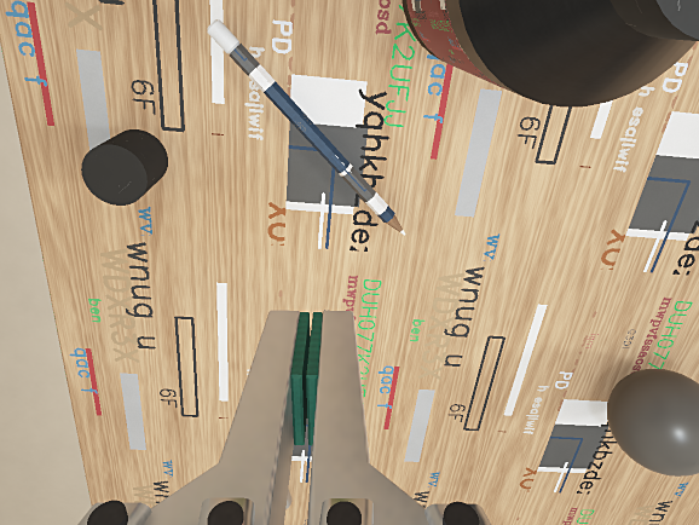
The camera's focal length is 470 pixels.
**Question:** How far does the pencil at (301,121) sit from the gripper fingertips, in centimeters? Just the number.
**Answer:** 12.9

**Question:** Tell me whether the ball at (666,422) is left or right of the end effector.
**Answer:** right

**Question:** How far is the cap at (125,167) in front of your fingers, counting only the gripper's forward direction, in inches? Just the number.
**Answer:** 4.0

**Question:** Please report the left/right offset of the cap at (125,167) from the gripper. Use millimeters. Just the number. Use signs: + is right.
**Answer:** -84

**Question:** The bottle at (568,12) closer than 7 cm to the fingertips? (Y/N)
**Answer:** N.

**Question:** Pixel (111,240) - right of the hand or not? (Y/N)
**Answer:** N.

